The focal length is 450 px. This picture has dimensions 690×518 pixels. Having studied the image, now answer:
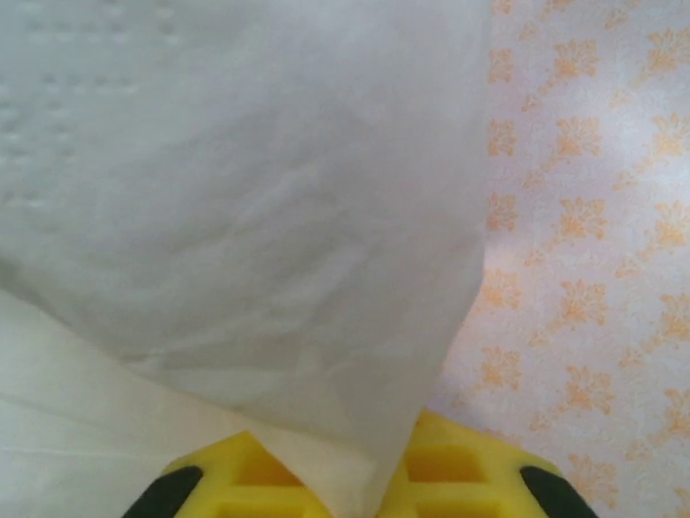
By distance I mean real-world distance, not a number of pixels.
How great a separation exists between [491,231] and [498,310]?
3.78 inches

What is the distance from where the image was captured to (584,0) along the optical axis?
51.4 centimetres

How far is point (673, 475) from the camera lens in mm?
433

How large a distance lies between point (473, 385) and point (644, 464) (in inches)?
7.28

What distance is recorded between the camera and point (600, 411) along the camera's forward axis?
18.56 inches

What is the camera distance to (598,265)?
0.48 m

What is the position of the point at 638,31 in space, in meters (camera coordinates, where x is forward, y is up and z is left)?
(0.482, 0.253, -0.327)

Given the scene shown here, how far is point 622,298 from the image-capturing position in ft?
1.54

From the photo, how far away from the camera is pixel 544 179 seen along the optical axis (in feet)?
1.71

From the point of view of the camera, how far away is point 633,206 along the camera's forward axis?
47.0 cm

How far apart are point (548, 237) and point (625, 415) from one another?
20.3 cm

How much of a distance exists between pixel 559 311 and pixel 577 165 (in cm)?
16.8

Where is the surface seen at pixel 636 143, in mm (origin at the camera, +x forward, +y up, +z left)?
(474, 125, -317)

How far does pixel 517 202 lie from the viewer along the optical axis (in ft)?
1.76

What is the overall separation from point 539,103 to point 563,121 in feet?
0.13

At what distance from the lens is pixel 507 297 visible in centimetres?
53.3

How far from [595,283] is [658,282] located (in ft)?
0.19

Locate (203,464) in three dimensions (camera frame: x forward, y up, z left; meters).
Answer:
(0.066, -0.030, 0.020)
